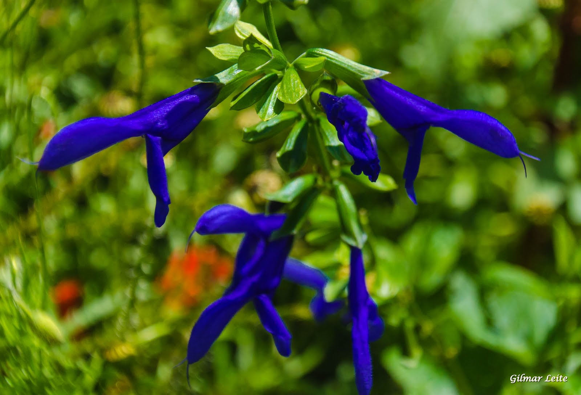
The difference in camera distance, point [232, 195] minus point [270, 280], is 94mm.
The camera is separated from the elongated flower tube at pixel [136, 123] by 179mm.
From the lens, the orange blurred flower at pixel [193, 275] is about 279mm away.
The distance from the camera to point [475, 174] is 308mm.
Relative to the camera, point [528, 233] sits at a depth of 307mm.
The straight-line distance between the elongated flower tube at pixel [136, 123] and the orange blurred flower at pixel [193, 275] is 110mm.
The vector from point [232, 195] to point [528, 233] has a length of 115mm.
